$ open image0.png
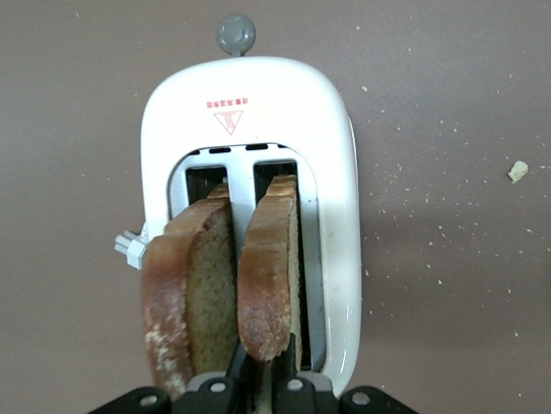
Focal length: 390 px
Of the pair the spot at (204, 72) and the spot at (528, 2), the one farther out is the spot at (528, 2).
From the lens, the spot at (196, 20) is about 0.380 m away.
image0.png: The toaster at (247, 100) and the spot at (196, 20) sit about 0.210 m from each other.
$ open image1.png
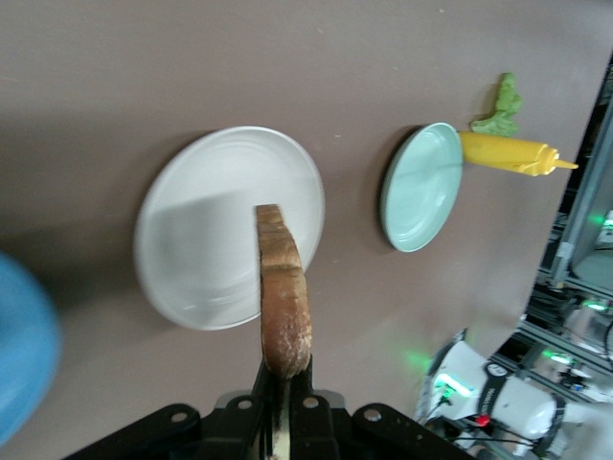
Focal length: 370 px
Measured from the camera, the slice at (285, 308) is 0.145 m away.
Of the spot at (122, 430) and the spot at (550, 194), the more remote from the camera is the spot at (550, 194).
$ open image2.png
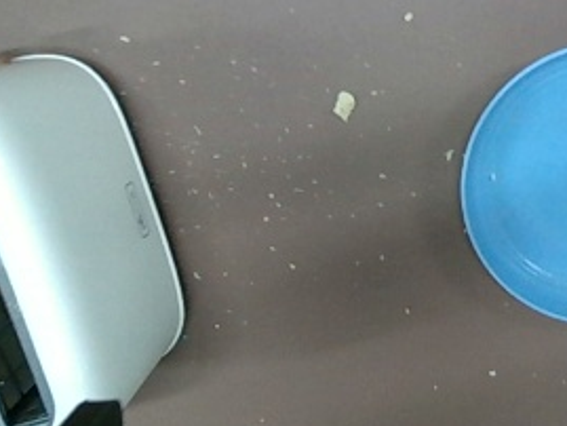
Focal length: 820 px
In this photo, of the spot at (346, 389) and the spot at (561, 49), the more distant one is the spot at (346, 389).
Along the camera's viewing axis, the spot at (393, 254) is 0.593 m out.
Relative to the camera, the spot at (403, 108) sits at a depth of 0.561 m.
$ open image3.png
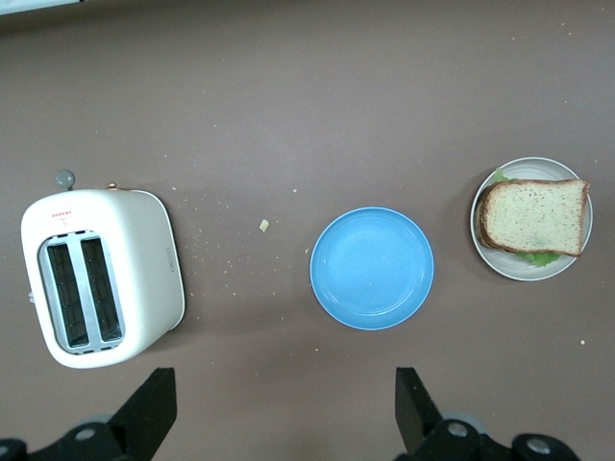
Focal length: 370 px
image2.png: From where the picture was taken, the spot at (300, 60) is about 0.564 m away.
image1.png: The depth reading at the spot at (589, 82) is 1.103 m.
